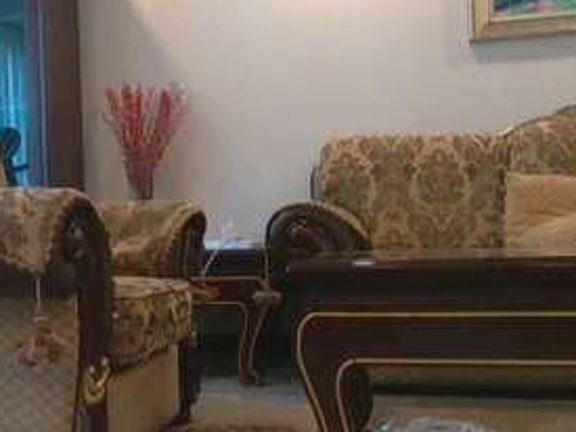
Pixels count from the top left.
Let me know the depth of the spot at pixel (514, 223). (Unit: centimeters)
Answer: 328.4 cm
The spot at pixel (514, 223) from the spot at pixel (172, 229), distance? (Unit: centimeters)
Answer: 149.0 cm
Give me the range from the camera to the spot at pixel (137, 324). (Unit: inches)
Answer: 71.8 in
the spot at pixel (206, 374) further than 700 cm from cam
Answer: No
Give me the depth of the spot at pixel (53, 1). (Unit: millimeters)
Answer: 3682 mm
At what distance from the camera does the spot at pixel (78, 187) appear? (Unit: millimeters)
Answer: 3744 mm
